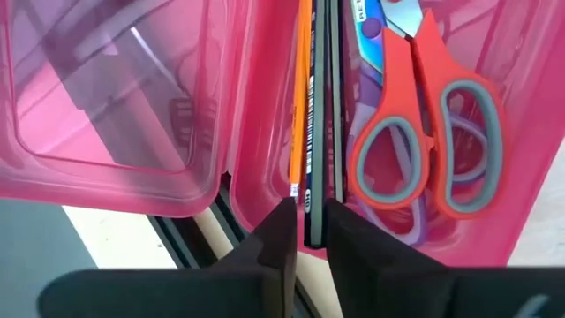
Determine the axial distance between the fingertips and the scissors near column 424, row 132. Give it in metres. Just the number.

0.039

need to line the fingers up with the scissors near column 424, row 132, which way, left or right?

right

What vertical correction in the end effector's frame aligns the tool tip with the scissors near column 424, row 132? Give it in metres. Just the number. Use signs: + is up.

0.021

